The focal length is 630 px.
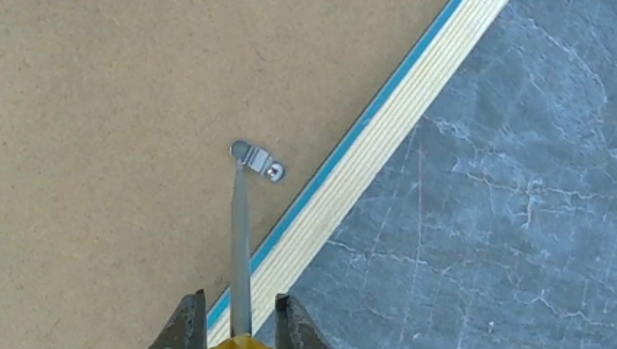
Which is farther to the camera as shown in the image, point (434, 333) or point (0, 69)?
point (434, 333)

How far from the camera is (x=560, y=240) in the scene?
0.303 metres

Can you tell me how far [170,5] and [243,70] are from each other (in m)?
0.032

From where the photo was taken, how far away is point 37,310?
19.0 cm

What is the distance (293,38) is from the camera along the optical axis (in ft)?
0.744

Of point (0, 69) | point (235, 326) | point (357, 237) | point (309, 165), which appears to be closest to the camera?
point (235, 326)

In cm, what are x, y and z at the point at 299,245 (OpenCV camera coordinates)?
(-0.4, 2.5, 22.1)

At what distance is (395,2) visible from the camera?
0.804 ft

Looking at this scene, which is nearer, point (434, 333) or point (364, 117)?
point (364, 117)

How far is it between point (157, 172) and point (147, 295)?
0.042m

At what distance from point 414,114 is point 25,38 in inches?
5.32

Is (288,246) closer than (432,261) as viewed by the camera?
Yes

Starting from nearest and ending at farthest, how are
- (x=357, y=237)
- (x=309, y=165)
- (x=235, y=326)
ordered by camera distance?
(x=235, y=326) < (x=309, y=165) < (x=357, y=237)

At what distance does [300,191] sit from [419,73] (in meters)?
0.062

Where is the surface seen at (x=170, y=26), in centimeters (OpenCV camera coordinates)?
(-4.5, -4.8, 20.7)

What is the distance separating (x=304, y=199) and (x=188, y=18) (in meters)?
0.073

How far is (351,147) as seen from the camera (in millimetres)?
229

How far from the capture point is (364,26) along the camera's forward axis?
0.240 m

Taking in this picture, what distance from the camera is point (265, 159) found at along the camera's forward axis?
223mm

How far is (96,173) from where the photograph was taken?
0.648 ft

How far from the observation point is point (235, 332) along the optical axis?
11.4 cm

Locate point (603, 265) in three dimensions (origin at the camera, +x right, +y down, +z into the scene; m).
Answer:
(0.143, 0.045, 0.316)

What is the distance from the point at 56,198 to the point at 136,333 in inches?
2.07
